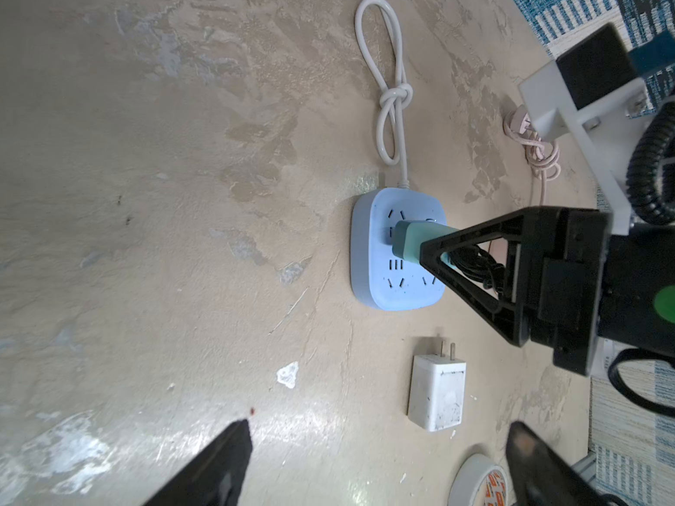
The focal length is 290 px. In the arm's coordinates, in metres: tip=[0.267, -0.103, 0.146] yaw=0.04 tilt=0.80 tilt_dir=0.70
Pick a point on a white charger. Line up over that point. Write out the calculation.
White charger: pixel (438, 398)
Where the gripper would land: (249, 315)
Error right in the picture ≈ 0.157 m
Error up in the picture ≈ -0.091 m
Picture right, in the arm's axes = (cos(yaw), sin(yaw)) = (cos(0.04), sin(0.04)) = (0.999, 0.040)
Picture up, in the arm's axes = (-sin(yaw), cos(yaw)) = (-0.040, 0.999)
Move = error right * picture right + error up * picture up = 0.157 * (0.999, 0.040) + (-0.091) * (-0.040, 0.999) = (0.160, -0.085) m
Target = tip + move = (0.267, -0.103) + (0.160, -0.085) = (0.427, -0.188) m
Length of the move = sqrt(0.160^2 + (-0.085)^2) = 0.181 m
Lined up already (within 0.02 m)? 0.181 >= 0.02, so no
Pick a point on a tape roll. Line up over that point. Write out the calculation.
Tape roll: pixel (477, 481)
Where the gripper would land: (249, 315)
Error right in the picture ≈ 0.230 m
Error up in the picture ≈ -0.204 m
Picture right, in the arm's axes = (cos(yaw), sin(yaw)) = (cos(0.04), sin(0.04)) = (0.999, 0.040)
Picture up, in the arm's axes = (-sin(yaw), cos(yaw)) = (-0.040, 0.999)
Move = error right * picture right + error up * picture up = 0.230 * (0.999, 0.040) + (-0.204) * (-0.040, 0.999) = (0.238, -0.195) m
Target = tip + move = (0.267, -0.103) + (0.238, -0.195) = (0.505, -0.298) m
Length of the move = sqrt(0.238^2 + (-0.195)^2) = 0.308 m
Lined up already (within 0.02 m)? 0.308 >= 0.02, so no
